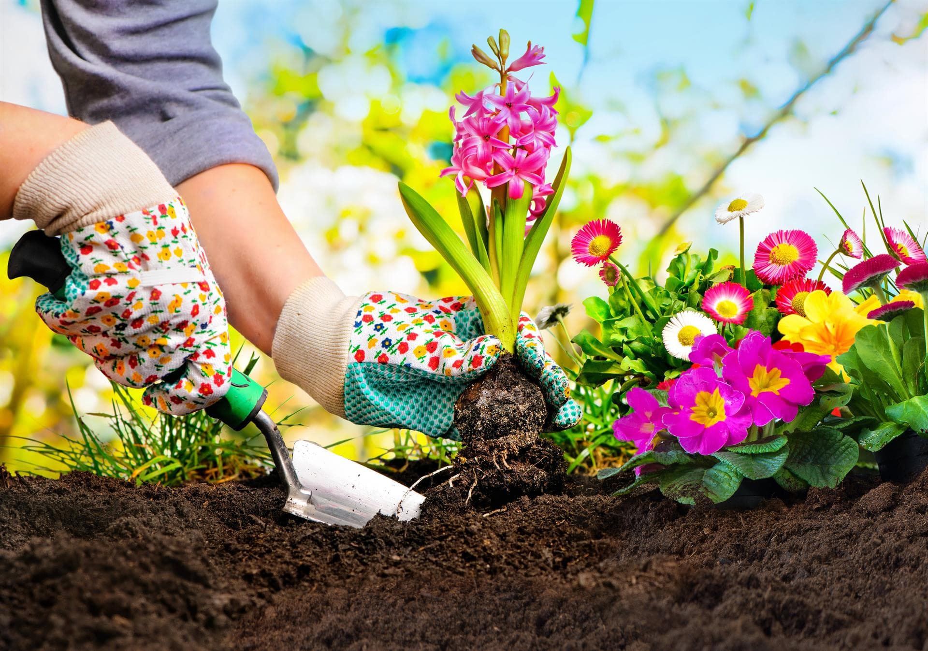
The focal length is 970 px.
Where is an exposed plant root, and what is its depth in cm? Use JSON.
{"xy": [501, 444], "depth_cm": 62.1}
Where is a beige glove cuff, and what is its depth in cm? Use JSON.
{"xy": [91, 182], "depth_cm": 59.5}
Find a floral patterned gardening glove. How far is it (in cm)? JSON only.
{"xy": [400, 356], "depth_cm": 67.5}
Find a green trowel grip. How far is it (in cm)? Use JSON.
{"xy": [239, 401], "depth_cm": 66.7}
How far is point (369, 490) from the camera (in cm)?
62.4
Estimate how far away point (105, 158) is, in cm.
60.4
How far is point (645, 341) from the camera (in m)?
0.640
